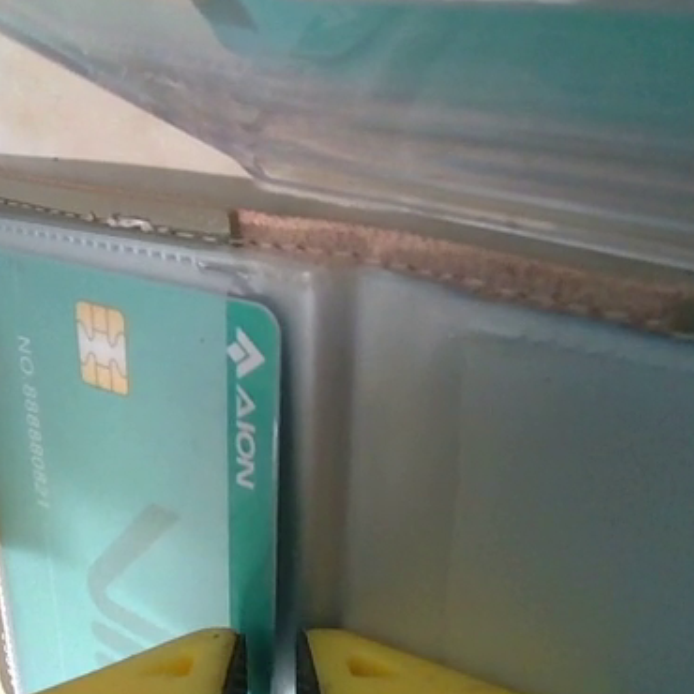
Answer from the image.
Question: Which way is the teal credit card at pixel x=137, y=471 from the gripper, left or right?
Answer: Left

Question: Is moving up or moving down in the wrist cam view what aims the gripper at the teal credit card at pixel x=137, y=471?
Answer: Up

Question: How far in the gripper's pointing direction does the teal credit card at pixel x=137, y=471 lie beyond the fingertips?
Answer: Roughly 1.4 centimetres

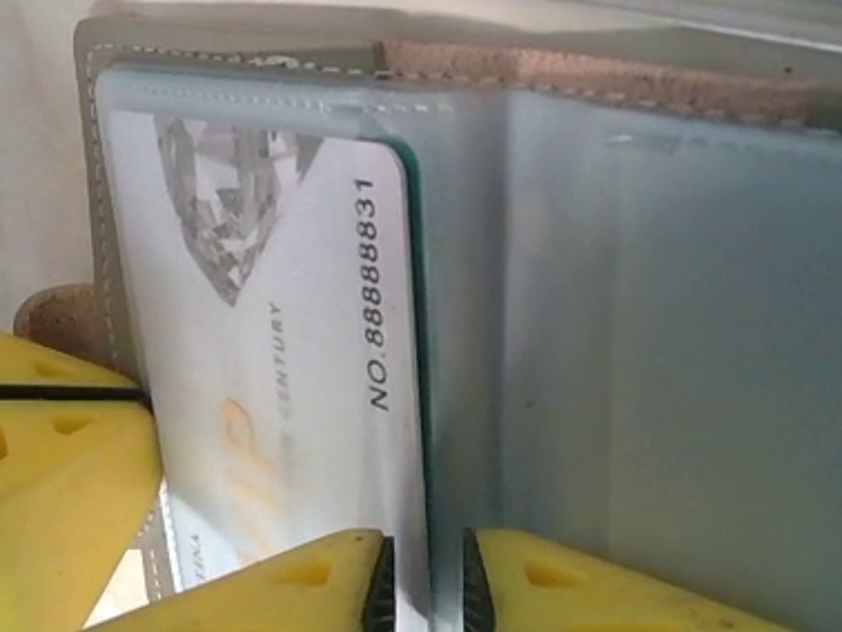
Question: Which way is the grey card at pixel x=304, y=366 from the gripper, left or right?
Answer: Left

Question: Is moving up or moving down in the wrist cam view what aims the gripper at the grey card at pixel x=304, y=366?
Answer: Up

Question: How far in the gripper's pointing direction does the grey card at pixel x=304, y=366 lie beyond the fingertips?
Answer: Roughly 1.5 centimetres

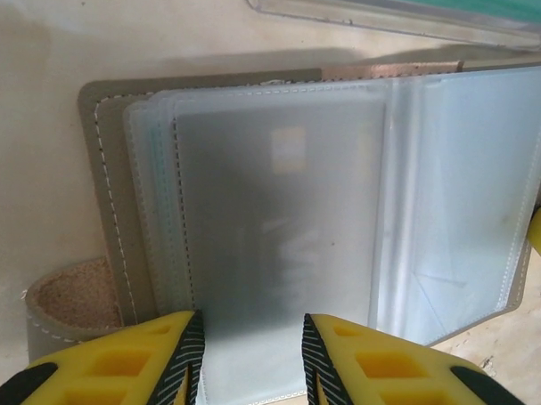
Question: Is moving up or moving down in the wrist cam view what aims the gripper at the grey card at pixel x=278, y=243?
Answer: Up

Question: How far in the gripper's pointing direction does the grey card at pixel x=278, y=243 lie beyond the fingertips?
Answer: Roughly 0.9 centimetres

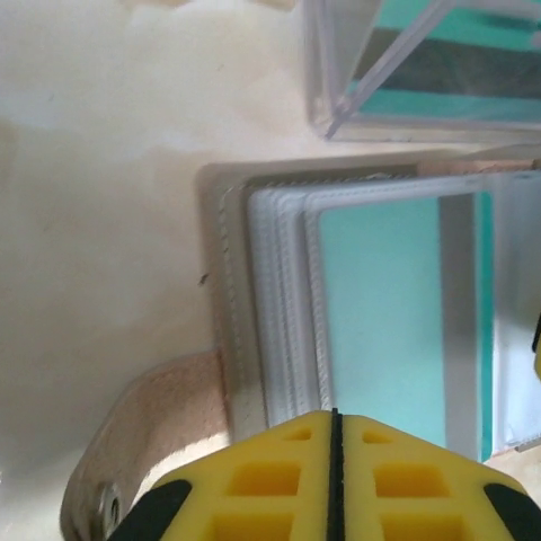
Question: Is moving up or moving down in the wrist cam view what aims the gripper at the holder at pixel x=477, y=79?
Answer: Up

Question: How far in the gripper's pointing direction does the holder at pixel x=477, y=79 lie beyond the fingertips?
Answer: Roughly 5.3 centimetres

